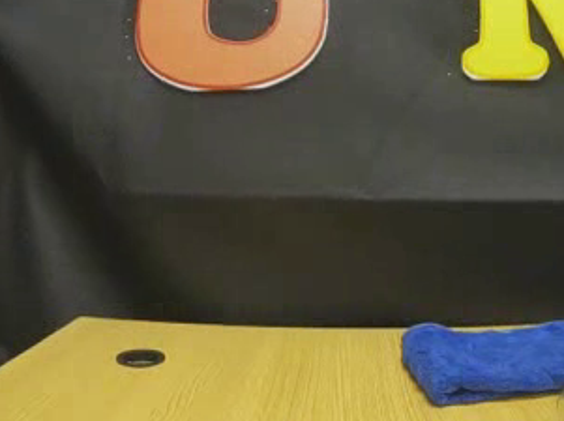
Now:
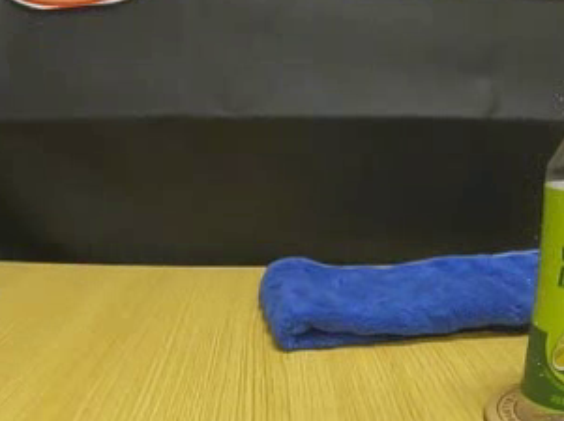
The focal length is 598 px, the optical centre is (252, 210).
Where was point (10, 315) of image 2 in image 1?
[186, 376]
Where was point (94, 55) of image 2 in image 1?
[243, 136]
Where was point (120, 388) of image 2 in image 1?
out of view
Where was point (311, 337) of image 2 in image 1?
[460, 395]
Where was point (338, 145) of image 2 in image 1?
[465, 223]
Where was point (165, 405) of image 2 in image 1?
out of view
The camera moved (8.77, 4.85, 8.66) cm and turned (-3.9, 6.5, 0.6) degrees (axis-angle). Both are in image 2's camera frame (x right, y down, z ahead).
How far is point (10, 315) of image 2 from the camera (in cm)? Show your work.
Match in image 1: (186, 376)
Lens distortion: too large to triangulate
Depth ~ 50.3 cm
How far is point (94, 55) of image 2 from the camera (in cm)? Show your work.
Match in image 1: (243, 136)
Lens distortion: too large to triangulate
Depth ~ 67.5 cm
